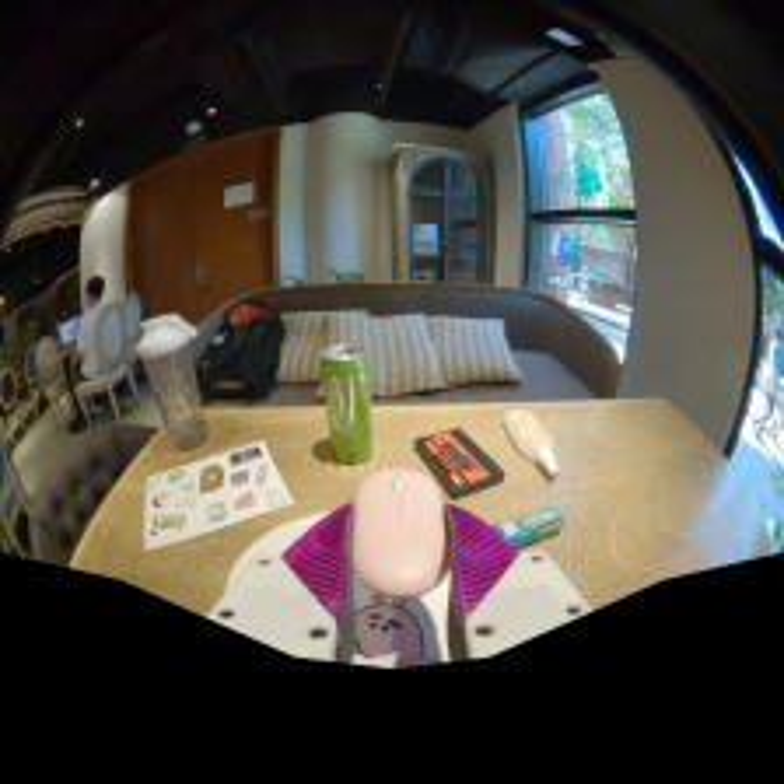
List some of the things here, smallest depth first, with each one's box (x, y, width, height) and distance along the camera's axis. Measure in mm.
white sticker sheet: [144, 441, 150, 109]; 334 mm
clear plastic cup: [136, 315, 74, 137]; 340 mm
green soda can: [322, 343, 49, 119]; 347 mm
white plastic bottle: [504, 410, 56, 70]; 436 mm
black backpack: [196, 301, 88, 101]; 1134 mm
striped pillow: [329, 312, 115, 84]; 1151 mm
striped pillow: [427, 315, 98, 70]; 1163 mm
gray sofa: [192, 284, 428, 122]; 1262 mm
striped pillow: [276, 312, 53, 73]; 1320 mm
glass door cabinet: [392, 147, 102, 137]; 2147 mm

